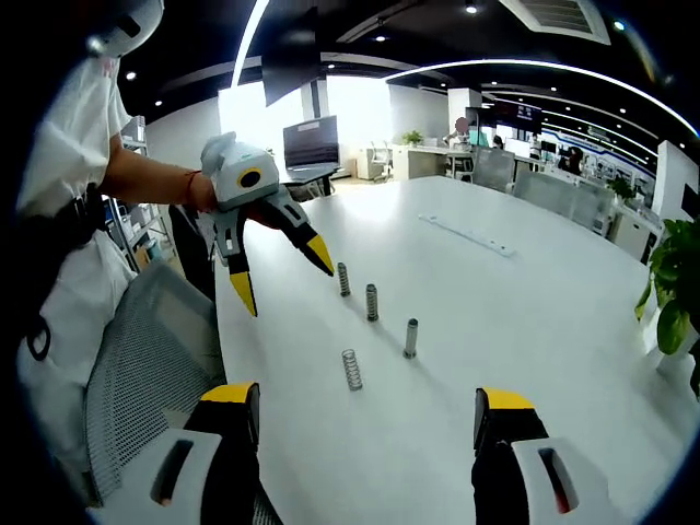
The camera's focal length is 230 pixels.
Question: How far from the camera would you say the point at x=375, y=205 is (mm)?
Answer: Depth: 768 millimetres.

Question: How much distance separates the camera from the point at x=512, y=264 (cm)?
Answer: Approximately 42.0 centimetres.

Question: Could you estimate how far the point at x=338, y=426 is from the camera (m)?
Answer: Somewhere near 0.203 metres.

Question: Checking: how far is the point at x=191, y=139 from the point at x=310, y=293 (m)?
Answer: Just about 4.099 metres.

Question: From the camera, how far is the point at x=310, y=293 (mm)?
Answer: Maybe 390 millimetres.

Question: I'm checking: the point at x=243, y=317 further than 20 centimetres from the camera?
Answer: Yes.

